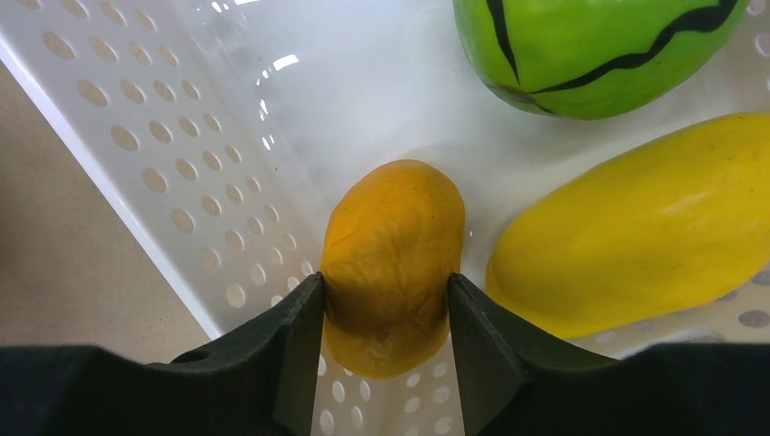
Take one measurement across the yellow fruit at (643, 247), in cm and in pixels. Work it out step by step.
Physical size ≈ 5.7 cm
Opposite edges: (613, 158), (665, 313)
Size in pixels = √((665 - 613)² + (313 - 158)²) = 163 px
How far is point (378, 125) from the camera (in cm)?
17.8
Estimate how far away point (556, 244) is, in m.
0.139
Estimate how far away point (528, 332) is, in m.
0.092
